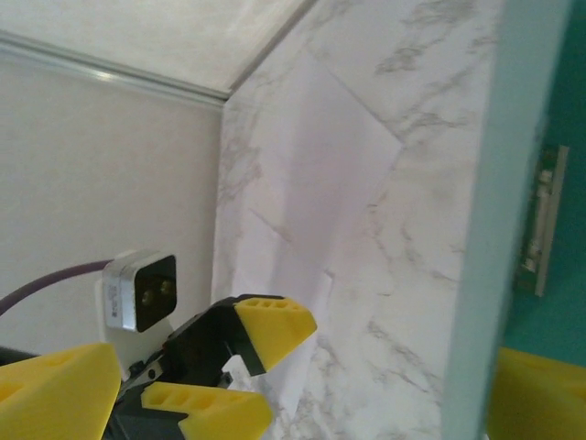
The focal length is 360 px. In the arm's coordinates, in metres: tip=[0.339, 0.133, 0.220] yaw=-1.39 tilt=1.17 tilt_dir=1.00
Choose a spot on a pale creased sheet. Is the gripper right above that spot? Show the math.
Pale creased sheet: pixel (311, 174)
Where the gripper would land: right of the image
Offset right in the image ≈ -0.302 m
Offset up in the image ≈ 0.198 m
Image right, in the arm's axes = (cos(yaw), sin(yaw)) = (cos(-1.39), sin(-1.39)) = (0.180, -0.984)
Image up, in the arm's axes = (-sin(yaw), cos(yaw)) = (0.984, 0.180)
Move = offset right × image right + offset up × image up = -0.302 × (0.180, -0.984) + 0.198 × (0.984, 0.180) = (0.140, 0.333) m
New position = tip + move = (0.339, 0.133) + (0.140, 0.333) = (0.479, 0.466) m
Distance to move = √(0.140² + 0.333²) = 0.361 m
Lined up (within 0.02 m)? 0.361 ≥ 0.02, so no
